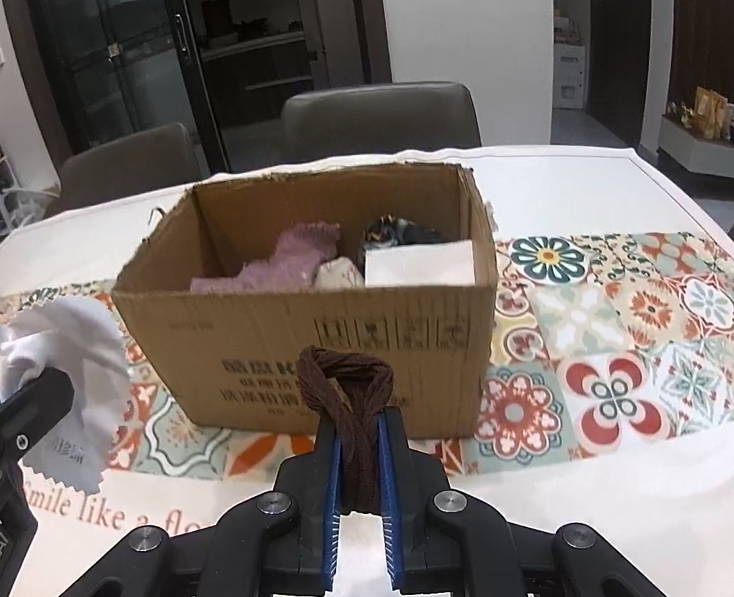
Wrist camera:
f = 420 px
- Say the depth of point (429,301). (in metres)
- 0.206 m
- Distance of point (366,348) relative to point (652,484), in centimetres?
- 24.2 cm
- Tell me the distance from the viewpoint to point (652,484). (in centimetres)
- 24.1 cm
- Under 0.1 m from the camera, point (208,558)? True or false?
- True
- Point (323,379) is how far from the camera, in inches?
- 4.8 in
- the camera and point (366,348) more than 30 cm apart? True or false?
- False
